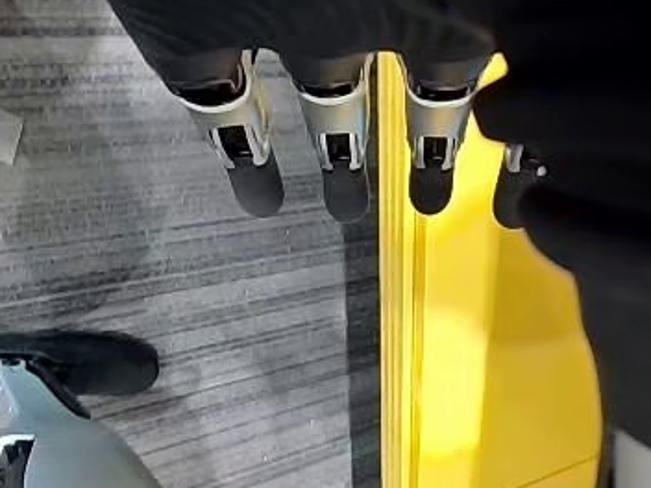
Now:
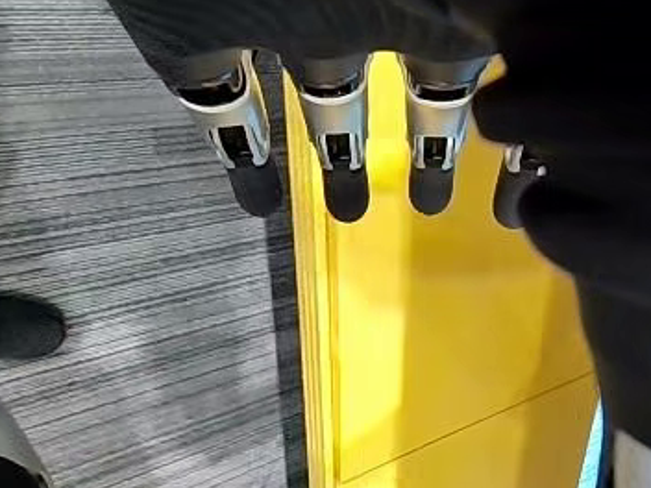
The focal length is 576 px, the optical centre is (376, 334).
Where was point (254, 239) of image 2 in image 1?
[334, 283]
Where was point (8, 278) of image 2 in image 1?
[111, 319]
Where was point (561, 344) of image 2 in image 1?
hidden
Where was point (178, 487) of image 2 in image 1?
out of view
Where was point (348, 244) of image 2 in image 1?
[434, 294]
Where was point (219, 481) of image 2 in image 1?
out of view
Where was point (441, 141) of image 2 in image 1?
on the gripper
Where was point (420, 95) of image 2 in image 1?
on the gripper
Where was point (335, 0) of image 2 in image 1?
on the gripper
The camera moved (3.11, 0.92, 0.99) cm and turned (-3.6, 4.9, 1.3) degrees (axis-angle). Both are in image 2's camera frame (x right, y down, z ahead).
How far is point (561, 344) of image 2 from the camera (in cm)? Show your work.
Same point in image 1: hidden, so can't triangulate
Depth by eye ≈ 75.2 cm
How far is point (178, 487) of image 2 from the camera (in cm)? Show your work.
Same point in image 1: out of view, so can't triangulate
Depth by eye ≈ 76.8 cm
